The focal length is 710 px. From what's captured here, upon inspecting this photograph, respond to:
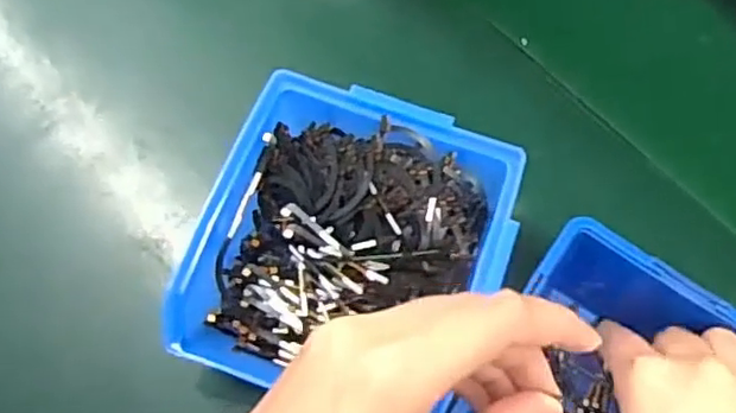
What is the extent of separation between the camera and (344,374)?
200 millimetres

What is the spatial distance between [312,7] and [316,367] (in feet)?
0.93

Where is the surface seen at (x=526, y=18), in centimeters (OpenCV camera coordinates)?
(9.5, -11.2, 42.6)

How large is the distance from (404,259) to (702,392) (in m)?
0.13

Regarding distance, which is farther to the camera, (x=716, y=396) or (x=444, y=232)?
(x=444, y=232)

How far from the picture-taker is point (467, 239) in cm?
32.7

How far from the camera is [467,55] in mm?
425

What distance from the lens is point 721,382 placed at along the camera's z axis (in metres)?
0.26

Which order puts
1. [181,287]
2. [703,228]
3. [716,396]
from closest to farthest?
1. [716,396]
2. [181,287]
3. [703,228]

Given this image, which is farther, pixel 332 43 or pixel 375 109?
pixel 332 43

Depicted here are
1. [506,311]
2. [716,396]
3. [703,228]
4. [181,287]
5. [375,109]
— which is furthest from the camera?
[703,228]

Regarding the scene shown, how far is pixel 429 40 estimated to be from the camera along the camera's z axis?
1.396 ft

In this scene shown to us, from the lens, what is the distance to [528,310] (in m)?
0.21

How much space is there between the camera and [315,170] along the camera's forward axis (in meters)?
0.33

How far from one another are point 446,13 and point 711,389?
0.857 ft

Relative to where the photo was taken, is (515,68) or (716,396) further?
(515,68)

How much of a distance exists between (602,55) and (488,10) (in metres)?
0.07

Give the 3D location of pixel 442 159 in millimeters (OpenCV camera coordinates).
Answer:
(34, -22, 329)

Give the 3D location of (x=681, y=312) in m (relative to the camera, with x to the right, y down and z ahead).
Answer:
(0.137, 0.046, 0.312)

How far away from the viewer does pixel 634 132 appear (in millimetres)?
410

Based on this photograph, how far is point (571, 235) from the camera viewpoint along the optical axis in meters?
0.31

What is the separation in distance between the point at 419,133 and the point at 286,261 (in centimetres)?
8.6

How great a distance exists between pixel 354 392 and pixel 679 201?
0.913 feet
